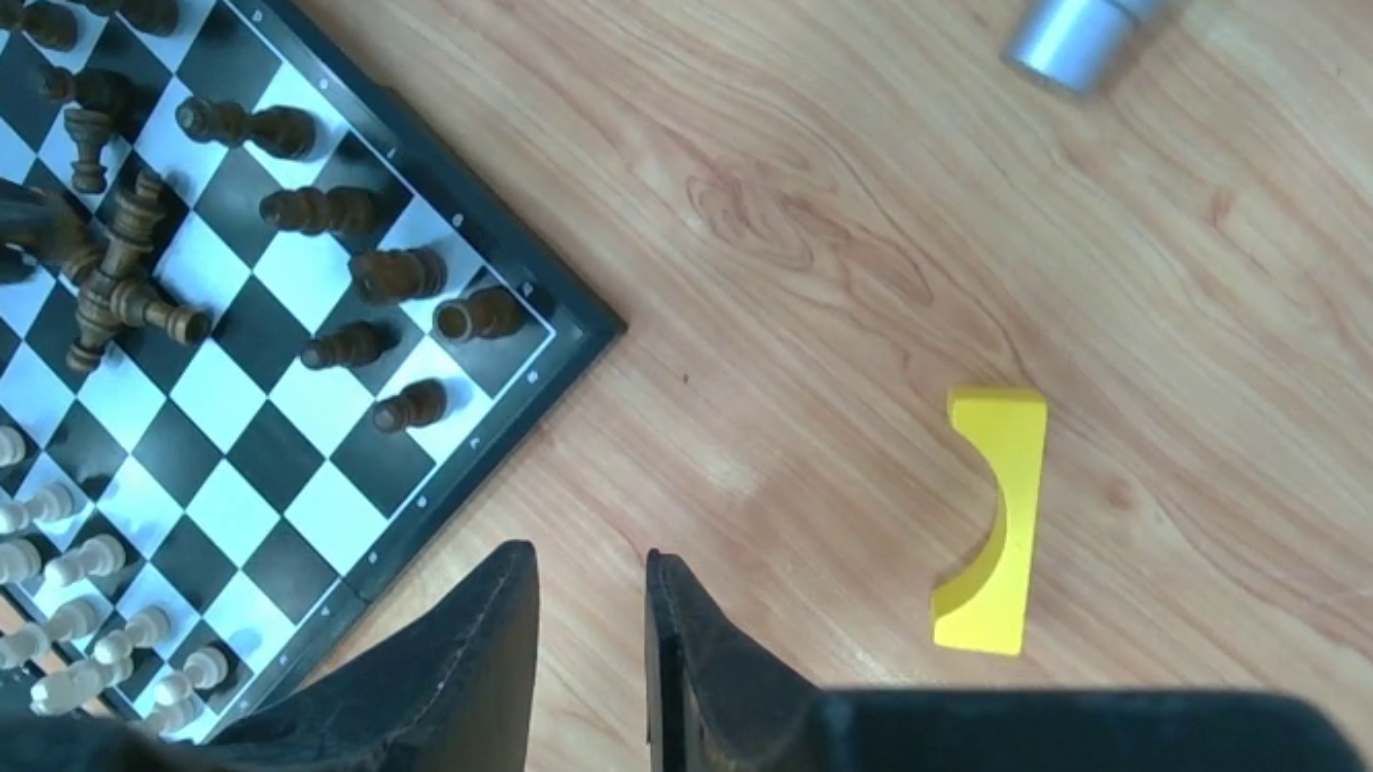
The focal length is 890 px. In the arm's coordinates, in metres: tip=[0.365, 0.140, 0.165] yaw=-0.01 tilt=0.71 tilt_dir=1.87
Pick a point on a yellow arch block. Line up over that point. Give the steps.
Yellow arch block: pixel (1017, 515)
Going straight down, the gripper lands at: (726, 419)
Offset right in the image ≈ 0.087 m
Offset up in the image ≈ -0.019 m
Image right, in the arm's axes = (cos(yaw), sin(yaw)) = (cos(-0.01), sin(-0.01)) = (1.000, -0.010)
Image up, in the arm's axes = (-sin(yaw), cos(yaw)) = (0.010, 1.000)
Move = offset right × image right + offset up × image up = 0.087 × (1.000, -0.010) + (-0.019) × (0.010, 1.000) = (0.087, -0.020) m
Target = tip + move = (0.365, 0.140) + (0.087, -0.020) = (0.452, 0.120) m
Distance to move = √(0.087² + (-0.020)²) = 0.089 m
Lined up before the move (within 0.02 m)? 0.089 ≥ 0.02, so no
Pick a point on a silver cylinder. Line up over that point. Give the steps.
Silver cylinder: pixel (1085, 19)
Going straight down, the gripper lands at: (726, 419)
Offset right in the image ≈ 0.093 m
Offset up in the image ≈ 0.109 m
Image right, in the arm's axes = (cos(yaw), sin(yaw)) = (cos(-0.01), sin(-0.01)) = (1.000, -0.010)
Image up, in the arm's axes = (-sin(yaw), cos(yaw)) = (0.010, 1.000)
Move = offset right × image right + offset up × image up = 0.093 × (1.000, -0.010) + 0.109 × (0.010, 1.000) = (0.094, 0.108) m
Target = tip + move = (0.365, 0.140) + (0.094, 0.108) = (0.459, 0.248) m
Distance to move = √(0.094² + 0.108²) = 0.143 m
Lined up before the move (within 0.02 m)? 0.143 ≥ 0.02, so no
